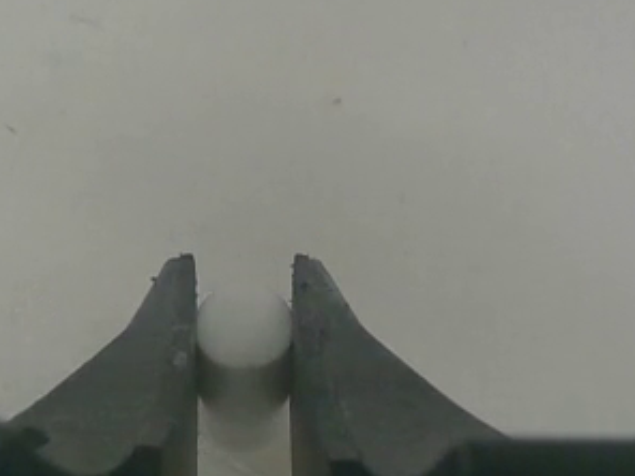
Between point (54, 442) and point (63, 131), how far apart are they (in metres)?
0.183

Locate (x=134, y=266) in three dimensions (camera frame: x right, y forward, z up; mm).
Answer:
(-51, 229, -8)

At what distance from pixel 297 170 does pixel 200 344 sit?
0.136 meters

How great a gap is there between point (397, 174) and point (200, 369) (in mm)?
144

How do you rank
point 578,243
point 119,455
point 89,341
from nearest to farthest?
point 119,455, point 89,341, point 578,243

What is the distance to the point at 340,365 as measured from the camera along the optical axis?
0.098 meters

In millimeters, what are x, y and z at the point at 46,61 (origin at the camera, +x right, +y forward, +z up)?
(-84, 250, 54)

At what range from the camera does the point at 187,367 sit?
3.89 inches

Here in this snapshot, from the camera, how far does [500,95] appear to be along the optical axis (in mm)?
259

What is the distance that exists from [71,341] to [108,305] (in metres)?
0.013

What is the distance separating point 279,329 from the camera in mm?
126

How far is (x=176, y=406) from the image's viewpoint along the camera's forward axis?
0.285ft

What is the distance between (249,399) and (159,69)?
0.152 meters

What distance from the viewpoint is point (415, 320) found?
0.759 feet

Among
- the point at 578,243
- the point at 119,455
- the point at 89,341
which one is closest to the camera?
the point at 119,455

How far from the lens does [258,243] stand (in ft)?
0.771

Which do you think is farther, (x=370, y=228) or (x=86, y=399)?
(x=370, y=228)

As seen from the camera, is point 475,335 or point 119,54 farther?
point 119,54

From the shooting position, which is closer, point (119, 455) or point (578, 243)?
point (119, 455)

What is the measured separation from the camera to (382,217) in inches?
9.50

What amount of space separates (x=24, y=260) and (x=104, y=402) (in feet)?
0.502

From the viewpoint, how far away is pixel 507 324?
0.765 ft

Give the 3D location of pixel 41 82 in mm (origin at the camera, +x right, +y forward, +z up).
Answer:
(-84, 247, 47)
